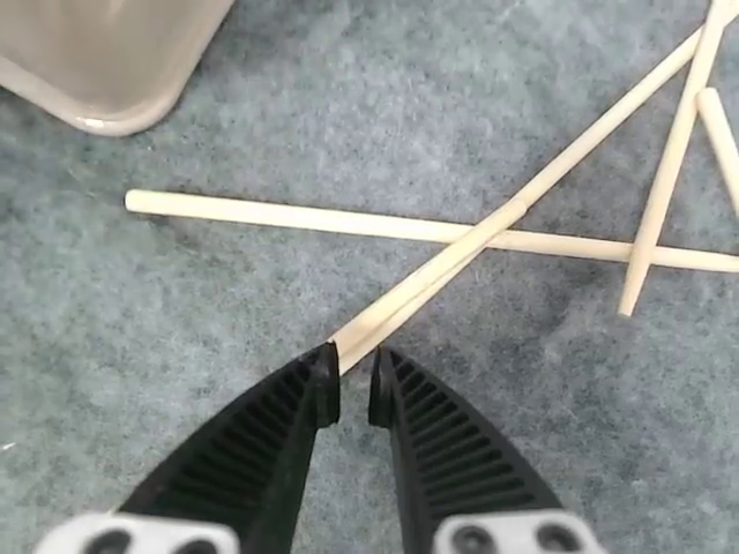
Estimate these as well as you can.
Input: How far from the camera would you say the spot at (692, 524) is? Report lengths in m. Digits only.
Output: 0.163
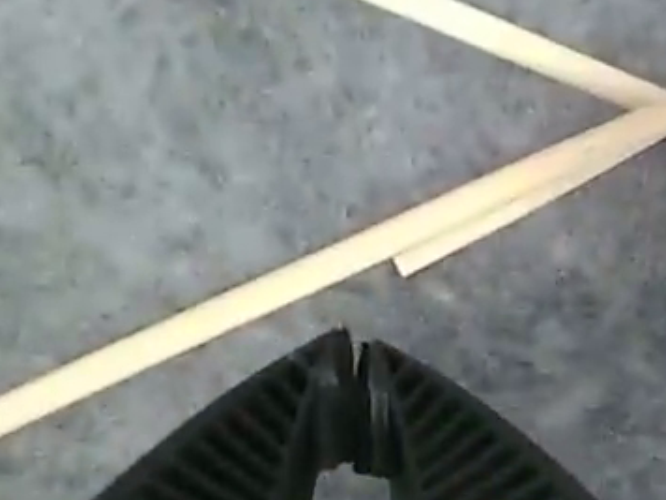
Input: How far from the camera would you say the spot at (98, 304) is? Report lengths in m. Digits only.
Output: 0.140
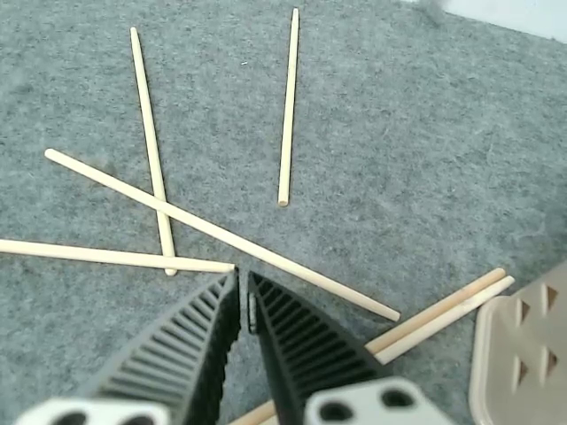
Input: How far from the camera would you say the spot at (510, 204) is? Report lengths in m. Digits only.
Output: 0.240
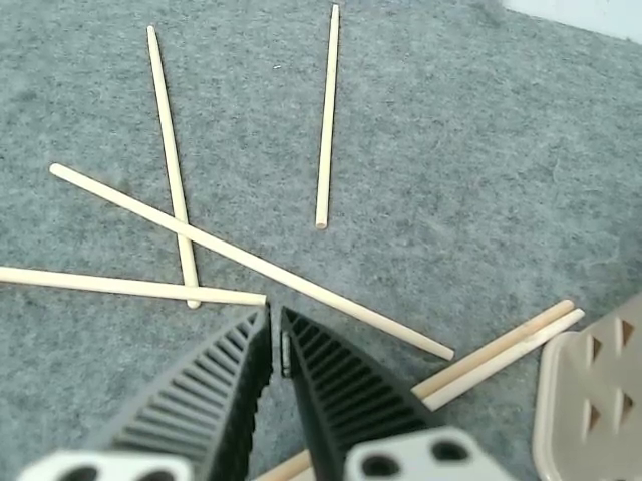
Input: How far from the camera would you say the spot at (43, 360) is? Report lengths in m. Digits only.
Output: 0.170
